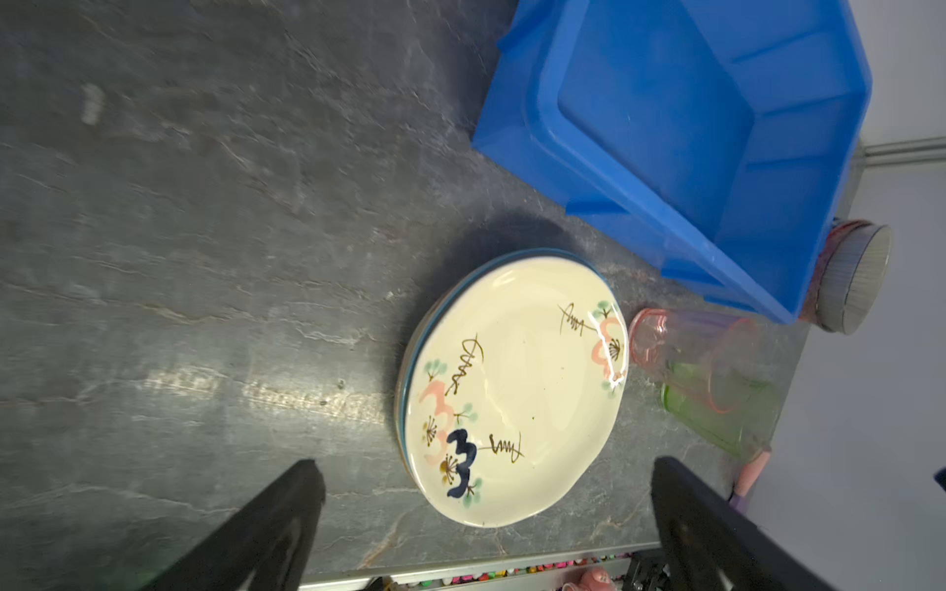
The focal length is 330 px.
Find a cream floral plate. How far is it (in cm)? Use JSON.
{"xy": [510, 384], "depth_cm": 26.1}
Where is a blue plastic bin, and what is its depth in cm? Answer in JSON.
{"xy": [678, 115], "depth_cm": 33.8}
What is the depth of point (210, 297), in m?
0.183
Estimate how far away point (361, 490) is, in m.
0.244
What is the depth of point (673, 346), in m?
0.323
